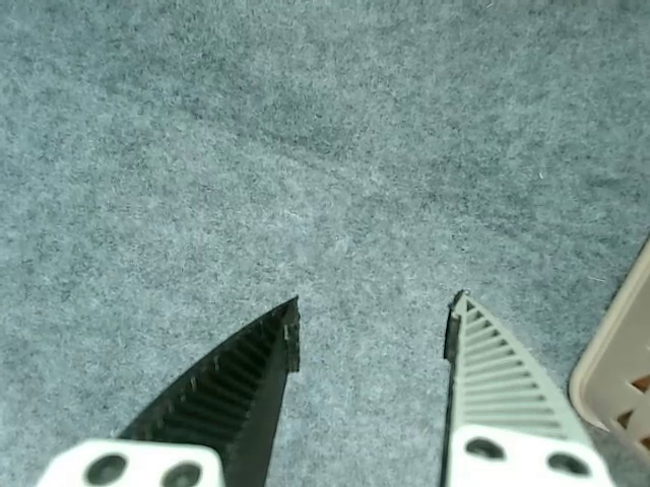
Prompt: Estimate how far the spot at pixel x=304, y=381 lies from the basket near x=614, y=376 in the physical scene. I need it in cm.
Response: 12.5 cm

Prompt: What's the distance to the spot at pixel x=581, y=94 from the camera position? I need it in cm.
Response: 18.5 cm

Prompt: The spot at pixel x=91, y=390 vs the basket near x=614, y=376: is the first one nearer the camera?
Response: no

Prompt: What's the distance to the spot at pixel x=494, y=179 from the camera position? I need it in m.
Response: 0.190 m

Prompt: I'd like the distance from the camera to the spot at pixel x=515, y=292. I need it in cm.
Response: 19.6 cm

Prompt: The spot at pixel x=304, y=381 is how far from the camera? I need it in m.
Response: 0.203 m

